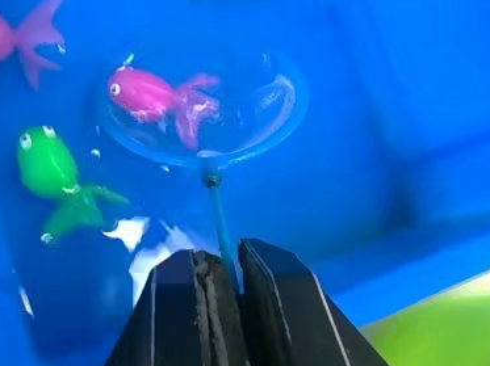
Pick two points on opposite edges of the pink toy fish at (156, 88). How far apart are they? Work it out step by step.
Physical span ≈ 3.7 cm
Endpoints: (120, 68), (211, 118)
Span in the image = √((211 - 120)² + (118 - 68)²) = 104 px
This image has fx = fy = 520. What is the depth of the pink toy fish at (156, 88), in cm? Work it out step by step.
Depth = focal length × physical span / span in the image = 520 × 3.7 / 104 = 18.5 cm
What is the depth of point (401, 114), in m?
0.214
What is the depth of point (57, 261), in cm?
16.1
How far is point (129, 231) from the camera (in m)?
0.170
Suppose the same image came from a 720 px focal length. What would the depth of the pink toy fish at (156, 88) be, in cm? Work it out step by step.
Depth = focal length × physical span / span in the image = 720 × 3.7 / 104 = 25.6 cm
